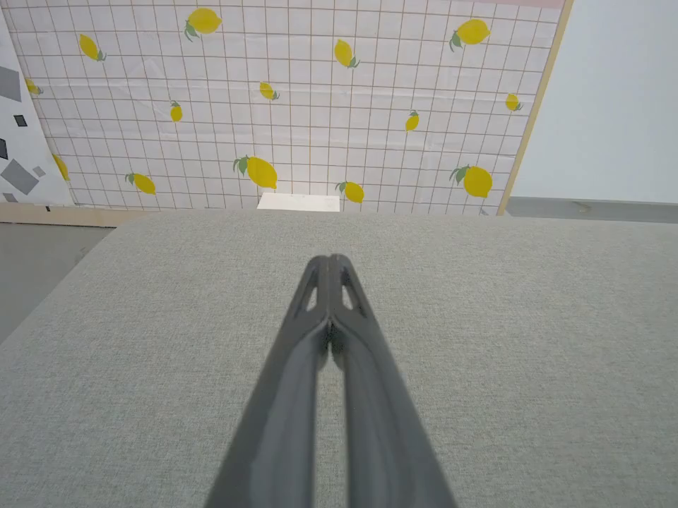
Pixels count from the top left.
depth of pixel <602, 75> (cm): 97.9
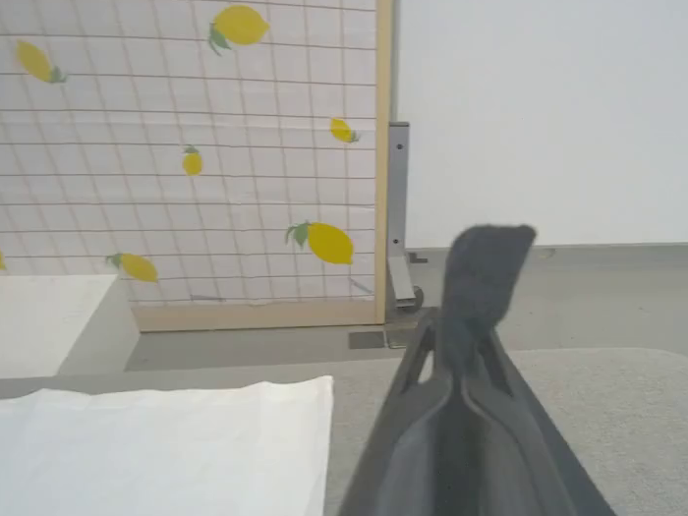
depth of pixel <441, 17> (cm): 85.0
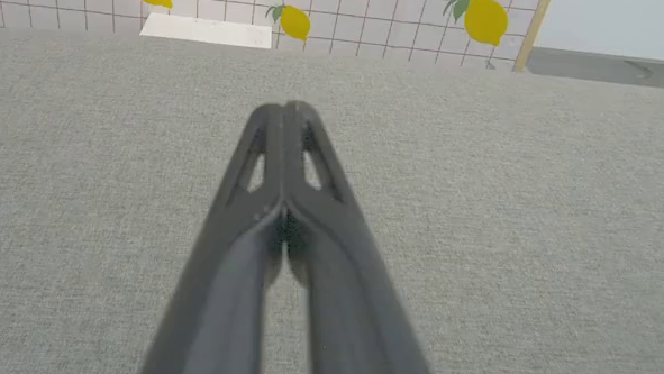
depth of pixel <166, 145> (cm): 33.6
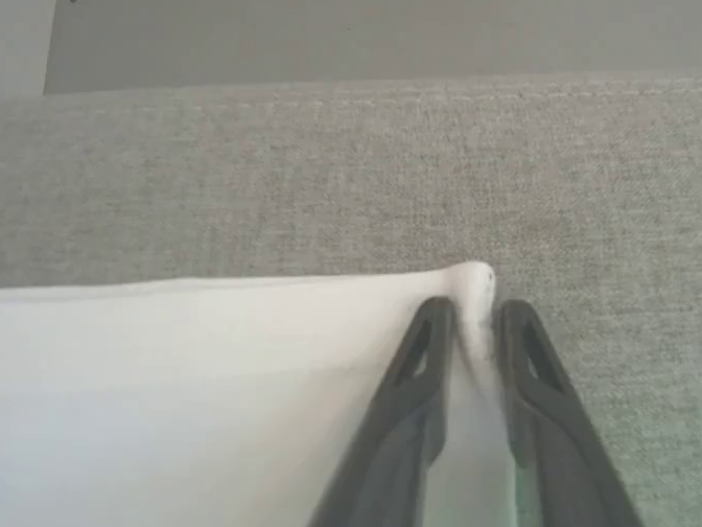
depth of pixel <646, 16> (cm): 45.8
